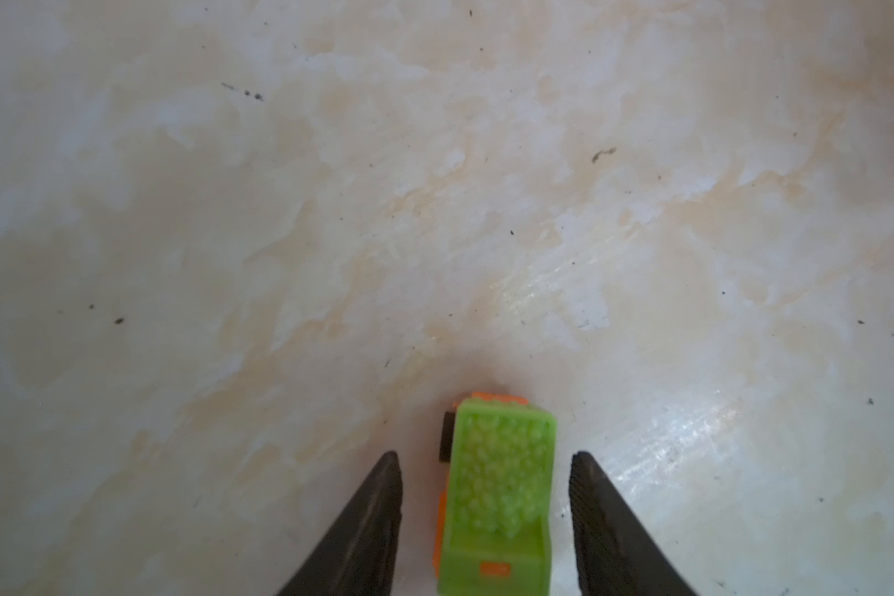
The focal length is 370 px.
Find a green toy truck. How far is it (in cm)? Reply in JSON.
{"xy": [497, 440], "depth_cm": 9.1}
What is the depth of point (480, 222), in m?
0.126
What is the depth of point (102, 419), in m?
0.111
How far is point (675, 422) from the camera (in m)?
0.121
